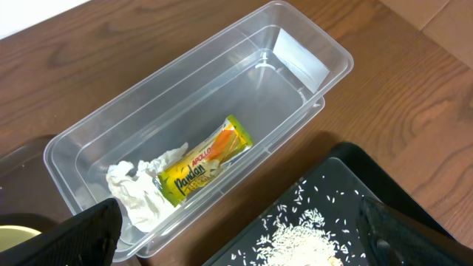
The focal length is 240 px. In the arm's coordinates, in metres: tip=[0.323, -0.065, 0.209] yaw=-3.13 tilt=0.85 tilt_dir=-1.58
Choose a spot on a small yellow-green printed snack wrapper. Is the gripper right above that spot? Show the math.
Small yellow-green printed snack wrapper: at (194, 171)
Where the gripper would land: (229, 233)
Gap right in the image ≈ -0.045 m
Gap up in the image ≈ 0.073 m
Image right, in the arm's axes = (cos(yaw), sin(yaw)) = (cos(-3.13), sin(-3.13)) = (-1.000, -0.012)
Image up, in the arm's axes = (-sin(yaw), cos(yaw)) = (0.012, -1.000)
Move = gap right * image right + gap up * image up = -0.045 * (-1.000, -0.012) + 0.073 * (0.012, -1.000) = (0.046, -0.072) m
Target = tip + move = (0.323, -0.065) + (0.046, -0.072) = (0.369, -0.137) m
Length of the move = sqrt(0.046^2 + (-0.072)^2) = 0.085 m
Lined up (within 0.02 m)? 0.085 >= 0.02, so no
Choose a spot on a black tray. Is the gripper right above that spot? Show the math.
Black tray: at (349, 177)
Where the gripper would land: (229, 233)
Gap right in the image ≈ 0.161 m
Gap up in the image ≈ 0.071 m
Image right, in the arm's axes = (cos(yaw), sin(yaw)) = (cos(-3.13), sin(-3.13)) = (-1.000, -0.012)
Image up, in the arm's axes = (-sin(yaw), cos(yaw)) = (0.012, -1.000)
Move = gap right * image right + gap up * image up = 0.161 * (-1.000, -0.012) + 0.071 * (0.012, -1.000) = (-0.160, -0.073) m
Target = tip + move = (0.323, -0.065) + (-0.160, -0.073) = (0.163, -0.138) m
Length of the move = sqrt((-0.160)^2 + (-0.073)^2) = 0.176 m
Lined up (within 0.02 m)? 0.176 >= 0.02, so no
